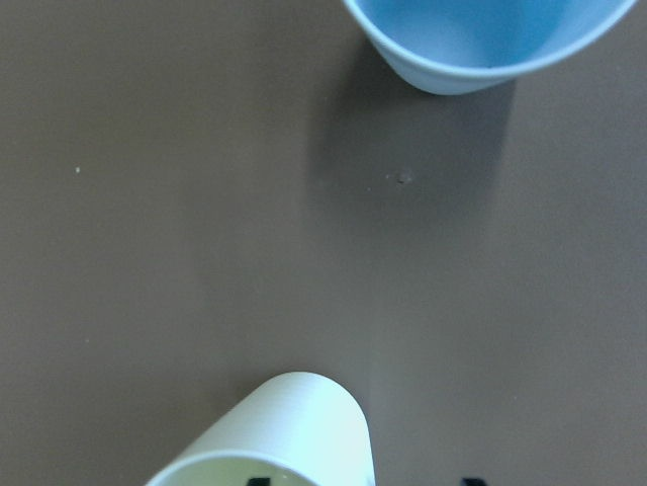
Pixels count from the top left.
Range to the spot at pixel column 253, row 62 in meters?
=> 0.196 meters
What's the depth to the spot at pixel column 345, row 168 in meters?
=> 0.195 meters
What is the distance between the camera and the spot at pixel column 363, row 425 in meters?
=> 0.195 meters
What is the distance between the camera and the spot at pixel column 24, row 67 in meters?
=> 0.213 meters
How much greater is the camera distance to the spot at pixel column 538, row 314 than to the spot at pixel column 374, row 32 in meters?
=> 0.081 meters
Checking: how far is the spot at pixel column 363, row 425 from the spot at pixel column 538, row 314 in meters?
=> 0.085 meters
